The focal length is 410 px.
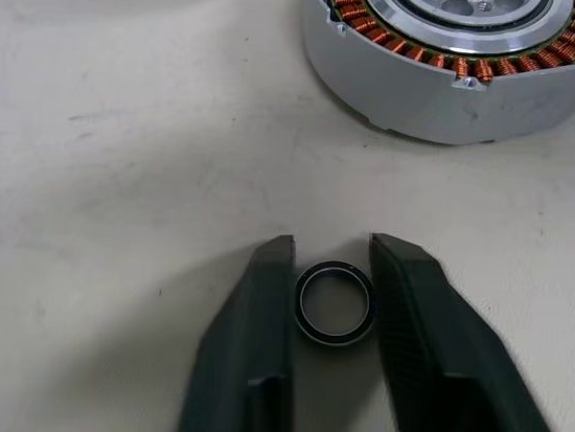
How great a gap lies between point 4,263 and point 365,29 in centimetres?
11.1

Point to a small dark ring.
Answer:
(332, 302)

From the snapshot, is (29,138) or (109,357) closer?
(109,357)

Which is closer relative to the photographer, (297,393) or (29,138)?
(297,393)

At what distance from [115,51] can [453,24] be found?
0.11 meters

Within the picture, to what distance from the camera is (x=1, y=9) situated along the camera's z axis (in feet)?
0.50

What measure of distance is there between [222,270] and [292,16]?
0.314ft

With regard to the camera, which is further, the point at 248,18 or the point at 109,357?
the point at 248,18

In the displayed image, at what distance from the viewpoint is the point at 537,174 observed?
0.364 feet

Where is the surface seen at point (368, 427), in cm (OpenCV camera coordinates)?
(1.6, 4.3, 8.3)

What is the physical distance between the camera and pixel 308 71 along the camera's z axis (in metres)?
0.13

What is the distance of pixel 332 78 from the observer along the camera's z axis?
0.12 metres

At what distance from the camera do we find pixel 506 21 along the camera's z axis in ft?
0.34

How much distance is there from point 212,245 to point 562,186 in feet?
0.31

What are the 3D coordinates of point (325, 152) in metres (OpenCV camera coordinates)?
(0.011, -0.018, 0.117)

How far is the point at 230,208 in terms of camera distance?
0.11m

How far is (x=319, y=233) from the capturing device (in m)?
0.10

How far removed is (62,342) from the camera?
9.4 cm
